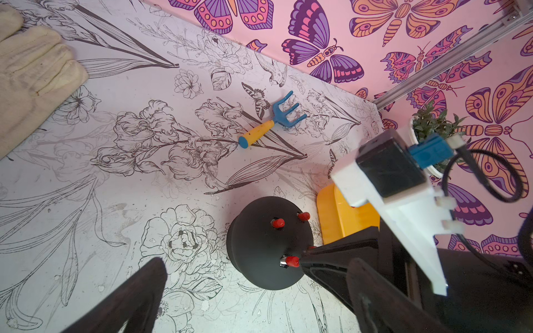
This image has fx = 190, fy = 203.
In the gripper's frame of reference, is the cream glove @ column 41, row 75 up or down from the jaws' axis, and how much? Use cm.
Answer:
up by 7.4
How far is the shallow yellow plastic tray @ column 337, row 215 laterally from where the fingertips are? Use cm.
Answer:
right by 15.4
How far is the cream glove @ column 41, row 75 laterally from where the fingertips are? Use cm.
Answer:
left by 29.0
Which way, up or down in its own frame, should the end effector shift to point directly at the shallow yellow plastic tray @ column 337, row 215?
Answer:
down
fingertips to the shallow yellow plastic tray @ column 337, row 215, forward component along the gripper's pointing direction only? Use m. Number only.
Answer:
0.214
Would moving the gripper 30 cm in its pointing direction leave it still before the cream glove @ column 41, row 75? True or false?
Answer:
False
